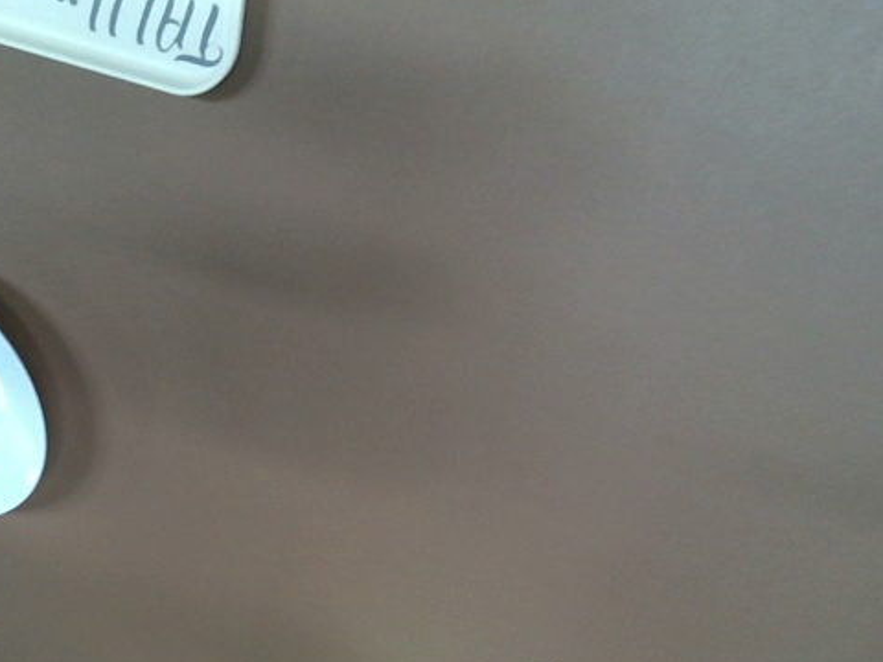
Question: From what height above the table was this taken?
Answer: About 40.3 cm

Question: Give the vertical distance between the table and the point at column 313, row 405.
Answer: About 0.0 cm

